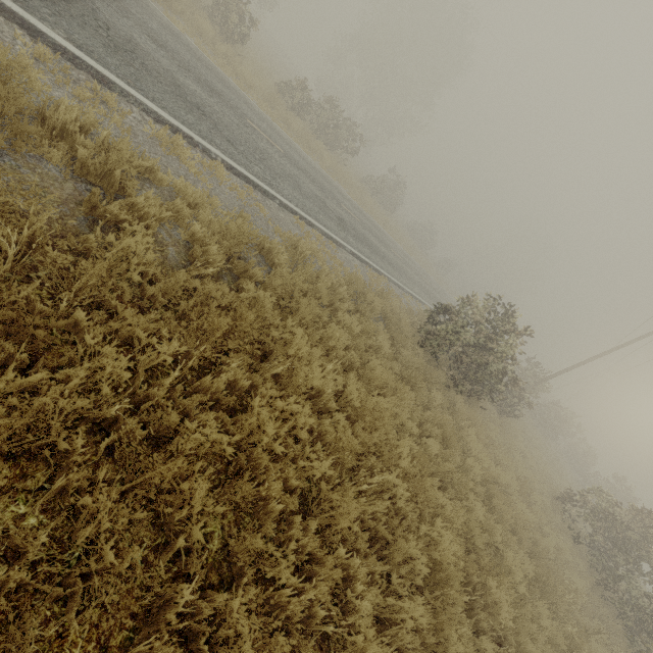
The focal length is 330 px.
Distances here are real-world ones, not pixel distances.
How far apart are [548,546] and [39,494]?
1304 cm

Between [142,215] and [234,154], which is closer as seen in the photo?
[142,215]

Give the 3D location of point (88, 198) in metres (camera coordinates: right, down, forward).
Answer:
(-2.61, -1.40, 3.57)

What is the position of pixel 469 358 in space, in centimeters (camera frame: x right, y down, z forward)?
(541, 121, 1233)

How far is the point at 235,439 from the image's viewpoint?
320cm

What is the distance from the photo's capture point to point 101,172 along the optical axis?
13.1 feet

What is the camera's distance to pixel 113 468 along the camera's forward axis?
2682 millimetres

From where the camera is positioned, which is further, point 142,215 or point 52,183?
point 142,215

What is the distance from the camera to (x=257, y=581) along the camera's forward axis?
307 cm

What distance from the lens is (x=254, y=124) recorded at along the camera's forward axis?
1088 cm

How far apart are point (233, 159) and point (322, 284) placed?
388 centimetres

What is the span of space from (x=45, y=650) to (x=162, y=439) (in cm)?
141

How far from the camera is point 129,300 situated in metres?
3.72

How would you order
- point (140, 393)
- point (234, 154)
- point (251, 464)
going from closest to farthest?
point (140, 393) → point (251, 464) → point (234, 154)

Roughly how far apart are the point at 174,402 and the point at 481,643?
5.59 metres

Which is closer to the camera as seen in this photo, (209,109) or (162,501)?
(162,501)

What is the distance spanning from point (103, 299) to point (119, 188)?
79.1 inches

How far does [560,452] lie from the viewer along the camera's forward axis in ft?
101

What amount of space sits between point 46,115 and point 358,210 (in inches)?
647

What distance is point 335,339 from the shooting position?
5.90m

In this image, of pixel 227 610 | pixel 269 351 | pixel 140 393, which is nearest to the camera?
pixel 227 610

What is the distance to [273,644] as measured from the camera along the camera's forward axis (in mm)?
2297

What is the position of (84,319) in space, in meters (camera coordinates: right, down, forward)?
(-2.21, -0.06, 2.98)
